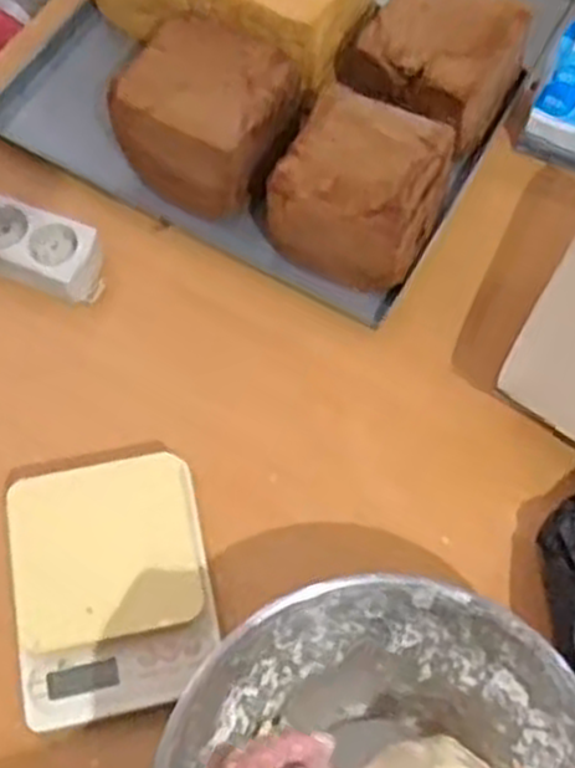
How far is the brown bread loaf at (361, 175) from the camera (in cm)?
77.6
